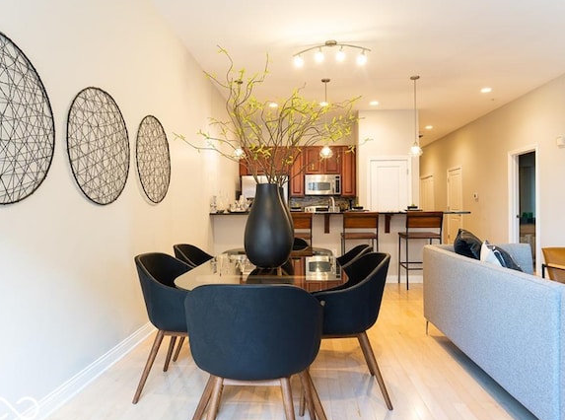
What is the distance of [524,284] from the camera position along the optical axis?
1690mm

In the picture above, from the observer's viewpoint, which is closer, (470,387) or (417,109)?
(470,387)

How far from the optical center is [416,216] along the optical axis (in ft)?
15.7

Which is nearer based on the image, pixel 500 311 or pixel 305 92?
pixel 500 311

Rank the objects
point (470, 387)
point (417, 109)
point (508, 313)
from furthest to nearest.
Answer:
point (417, 109), point (470, 387), point (508, 313)

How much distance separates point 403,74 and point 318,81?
1.13m

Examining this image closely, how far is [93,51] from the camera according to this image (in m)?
2.31

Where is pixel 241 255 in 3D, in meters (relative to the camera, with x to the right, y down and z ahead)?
(-0.32, 0.36, 2.68)

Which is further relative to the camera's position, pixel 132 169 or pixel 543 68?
pixel 543 68

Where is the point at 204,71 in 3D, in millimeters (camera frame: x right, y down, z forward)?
(-1014, -1795, 4545)

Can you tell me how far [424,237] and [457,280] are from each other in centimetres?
252

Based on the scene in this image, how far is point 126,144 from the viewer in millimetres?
2708

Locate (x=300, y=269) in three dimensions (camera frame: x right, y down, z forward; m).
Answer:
(0.10, 0.35, 2.05)

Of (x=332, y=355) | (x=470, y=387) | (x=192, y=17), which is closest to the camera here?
(x=470, y=387)

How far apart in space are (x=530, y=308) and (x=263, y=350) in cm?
125

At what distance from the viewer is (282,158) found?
2.15m

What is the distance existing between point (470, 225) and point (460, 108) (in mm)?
2512

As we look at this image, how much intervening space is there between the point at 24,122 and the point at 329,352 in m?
2.45

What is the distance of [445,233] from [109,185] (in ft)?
28.8

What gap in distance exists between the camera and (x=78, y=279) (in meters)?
2.12

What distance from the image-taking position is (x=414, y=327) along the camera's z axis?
3203 millimetres

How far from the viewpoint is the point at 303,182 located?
720cm

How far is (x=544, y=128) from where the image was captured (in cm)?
514
